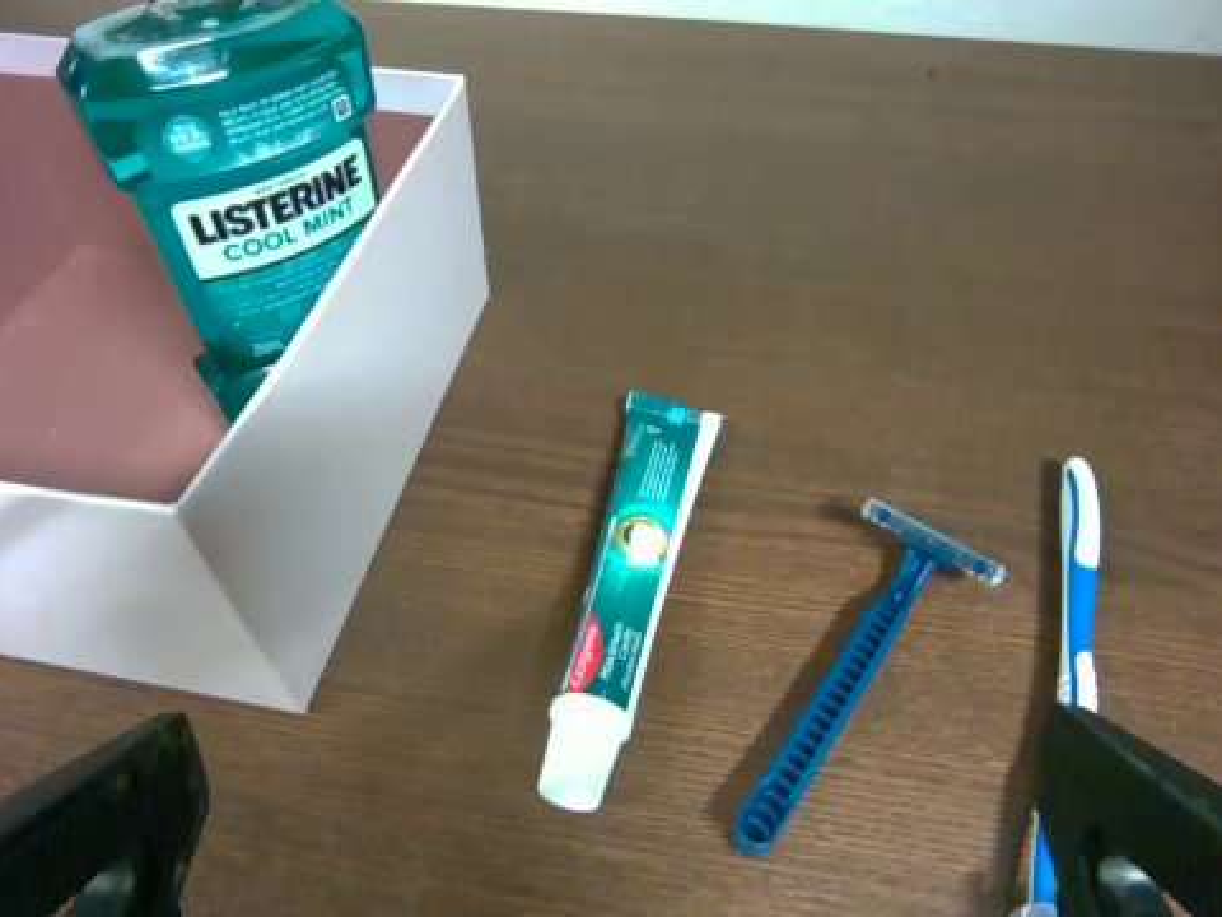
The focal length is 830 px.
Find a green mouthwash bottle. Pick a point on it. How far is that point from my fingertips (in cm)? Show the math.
Where the fingertips would meet: pixel (596, 759), depth: about 9.5 cm
Green mouthwash bottle: pixel (217, 87), depth: about 20.5 cm
Forward = object depth - fingertip depth = 20.5 - 9.5 = 11.0 cm
Right of the fingertips: about -9.5 cm
Down from the fingertips: about -12.7 cm
Distance = sqrt(forward^2 + right^2 + down^2) = sqrt(11.0^2 + (-9.5)^2 + (-12.7)^2) = 19.3 cm
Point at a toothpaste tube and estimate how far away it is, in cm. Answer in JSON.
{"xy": [670, 434], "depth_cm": 28.2}
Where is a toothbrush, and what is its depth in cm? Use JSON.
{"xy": [1078, 510], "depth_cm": 26.3}
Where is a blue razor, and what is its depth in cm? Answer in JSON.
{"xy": [938, 551], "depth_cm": 25.2}
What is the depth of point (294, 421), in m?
0.195
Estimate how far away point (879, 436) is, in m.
0.299
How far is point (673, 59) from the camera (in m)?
0.514
